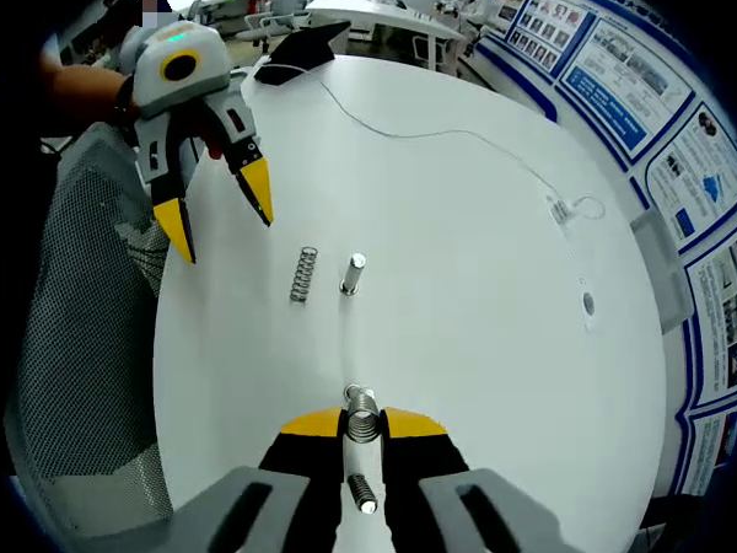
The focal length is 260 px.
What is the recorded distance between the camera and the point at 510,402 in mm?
228

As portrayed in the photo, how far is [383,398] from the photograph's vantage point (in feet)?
0.686

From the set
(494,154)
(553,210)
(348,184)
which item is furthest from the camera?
(494,154)

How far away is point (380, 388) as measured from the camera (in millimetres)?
212

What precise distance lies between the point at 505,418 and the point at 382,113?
47.5cm

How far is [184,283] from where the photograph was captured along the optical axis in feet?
0.695

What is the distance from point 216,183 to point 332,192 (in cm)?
14.6

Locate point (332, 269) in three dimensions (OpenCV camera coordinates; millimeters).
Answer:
(-35, -7, 249)

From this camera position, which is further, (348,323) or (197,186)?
(197,186)

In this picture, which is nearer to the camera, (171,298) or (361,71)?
(171,298)

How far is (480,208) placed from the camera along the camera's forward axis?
0.330m

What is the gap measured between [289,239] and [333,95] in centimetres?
32.2

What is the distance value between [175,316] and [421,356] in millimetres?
241

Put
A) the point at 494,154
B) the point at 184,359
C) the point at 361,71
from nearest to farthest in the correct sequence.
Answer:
the point at 184,359 → the point at 494,154 → the point at 361,71

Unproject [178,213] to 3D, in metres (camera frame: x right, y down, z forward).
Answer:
(-0.124, -0.043, 0.134)

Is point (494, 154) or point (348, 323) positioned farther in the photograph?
point (494, 154)

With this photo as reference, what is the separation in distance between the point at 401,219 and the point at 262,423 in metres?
0.252

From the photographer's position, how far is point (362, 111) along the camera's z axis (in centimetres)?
37.5

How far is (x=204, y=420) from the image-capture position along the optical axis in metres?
0.167

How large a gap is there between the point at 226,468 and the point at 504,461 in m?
0.277

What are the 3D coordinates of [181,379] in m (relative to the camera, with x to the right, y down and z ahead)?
(-0.169, 0.091, 0.176)

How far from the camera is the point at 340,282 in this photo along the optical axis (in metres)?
0.245

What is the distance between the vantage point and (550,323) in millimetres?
281
